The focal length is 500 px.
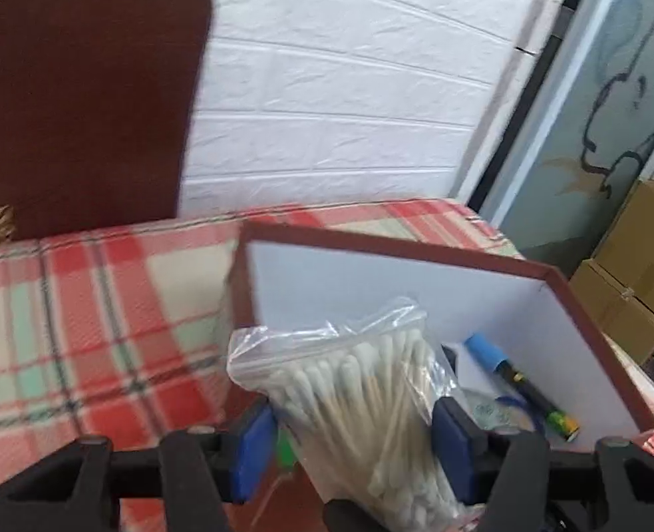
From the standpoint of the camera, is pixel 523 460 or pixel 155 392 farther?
pixel 155 392

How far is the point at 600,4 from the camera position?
2.084ft

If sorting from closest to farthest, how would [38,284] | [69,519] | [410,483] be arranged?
[69,519] < [410,483] < [38,284]

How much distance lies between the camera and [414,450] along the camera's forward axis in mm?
134

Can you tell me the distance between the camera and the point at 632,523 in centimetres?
5.7

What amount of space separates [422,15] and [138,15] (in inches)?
13.27

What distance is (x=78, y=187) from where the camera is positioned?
396 mm

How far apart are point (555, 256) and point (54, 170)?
1.241 metres

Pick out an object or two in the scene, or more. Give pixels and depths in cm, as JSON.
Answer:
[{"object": "blue-capped marker", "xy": [513, 377], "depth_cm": 40.2}, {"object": "plaid cloth", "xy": [1, 343], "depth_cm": 29.6}, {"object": "open brown box", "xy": [601, 343], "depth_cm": 35.2}]

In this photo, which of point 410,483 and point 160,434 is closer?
point 410,483

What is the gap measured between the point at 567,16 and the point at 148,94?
2.145 ft

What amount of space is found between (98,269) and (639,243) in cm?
127.4

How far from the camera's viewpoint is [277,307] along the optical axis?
1.172 feet

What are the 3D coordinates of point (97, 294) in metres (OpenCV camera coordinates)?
(-0.180, 0.021, 0.359)

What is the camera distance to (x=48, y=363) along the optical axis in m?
0.300

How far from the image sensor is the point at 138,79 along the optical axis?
1.225 feet

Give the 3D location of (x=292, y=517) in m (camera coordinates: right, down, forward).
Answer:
(-0.017, 0.112, 0.202)

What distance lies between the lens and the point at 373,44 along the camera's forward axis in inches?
20.52
